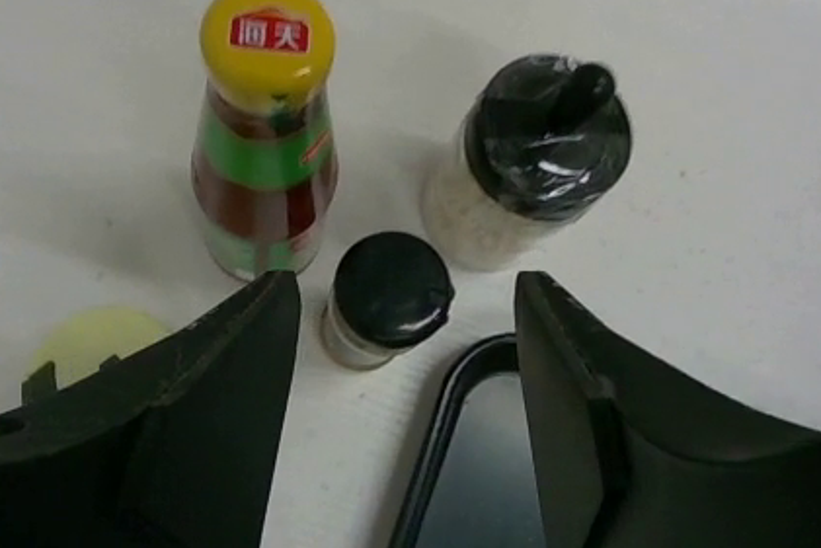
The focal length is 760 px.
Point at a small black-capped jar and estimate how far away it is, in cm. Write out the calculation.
Pixel: (387, 297)
Endpoints: (348, 251), (412, 348)
Size in the image = sqrt((412 - 348)^2 + (348 - 251)^2) = 116 px
Physical size ≈ 4.0 cm
Depth = focal length * physical size / size in the image = 760 * 4.0 / 116 = 26.2 cm
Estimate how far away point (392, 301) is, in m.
0.26
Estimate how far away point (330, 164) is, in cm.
26.0
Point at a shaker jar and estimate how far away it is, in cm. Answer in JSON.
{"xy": [531, 160], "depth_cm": 28.1}
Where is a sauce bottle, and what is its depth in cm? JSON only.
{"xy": [266, 133], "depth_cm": 20.8}
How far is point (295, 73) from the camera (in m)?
0.19
